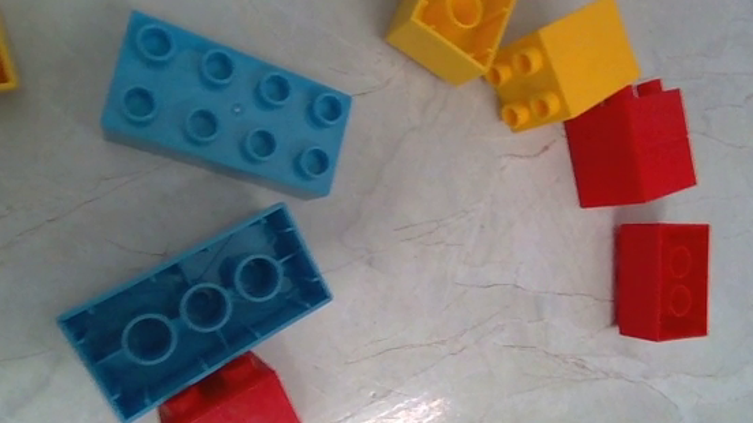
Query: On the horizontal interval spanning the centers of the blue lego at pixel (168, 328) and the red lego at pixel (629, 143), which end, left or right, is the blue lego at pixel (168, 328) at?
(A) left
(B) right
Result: A
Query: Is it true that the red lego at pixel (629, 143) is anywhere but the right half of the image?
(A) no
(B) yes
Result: A
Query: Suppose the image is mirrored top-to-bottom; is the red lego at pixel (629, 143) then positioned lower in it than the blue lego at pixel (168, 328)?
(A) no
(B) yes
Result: B
